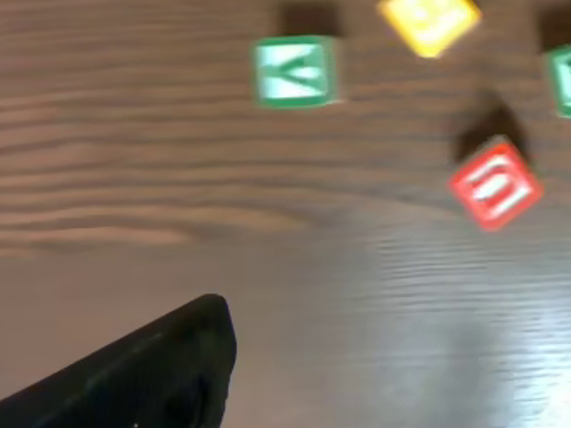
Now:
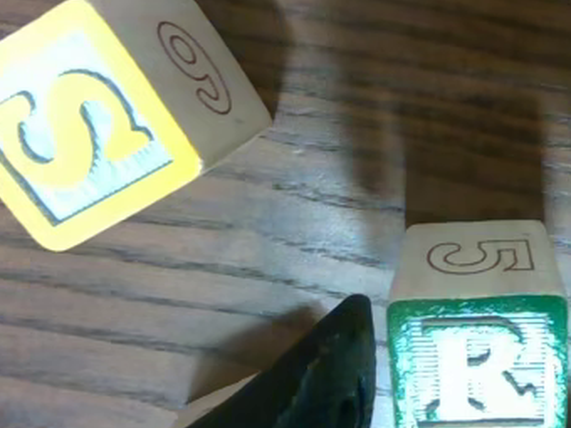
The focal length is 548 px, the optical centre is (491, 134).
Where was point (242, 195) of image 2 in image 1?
[468, 56]
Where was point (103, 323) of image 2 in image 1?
[413, 131]
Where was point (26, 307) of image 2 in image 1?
[380, 130]
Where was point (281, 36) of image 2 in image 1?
out of view
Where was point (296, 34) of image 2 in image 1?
out of view
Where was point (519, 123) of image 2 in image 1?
out of view
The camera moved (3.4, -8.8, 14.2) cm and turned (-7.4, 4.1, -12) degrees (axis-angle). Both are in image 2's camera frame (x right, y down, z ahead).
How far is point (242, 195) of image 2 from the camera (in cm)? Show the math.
Same point in image 1: (468, 56)
Lens distortion: small
Without the rotation = (468, 56) rotated by (7.4, -4.1, 12) degrees = (452, -25)
Shift in y = -25 − 195 = -220 px
Pixels from centre = -25 − 134 = -159 px
Depth = (focal length × move down − pixels from centre × move ahead) ÷ shift = (548 × (-8.8) − (-159) × 14.2) ÷ (-220) = (-4822.4 − (-2257.8)) ÷ (-220) = -2564.6 ÷ (-220) = 11.7 cm
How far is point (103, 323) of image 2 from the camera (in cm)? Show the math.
Same point in image 1: (413, 131)
Lens distortion: too large to triangulate
Depth ≈ 12.1 cm
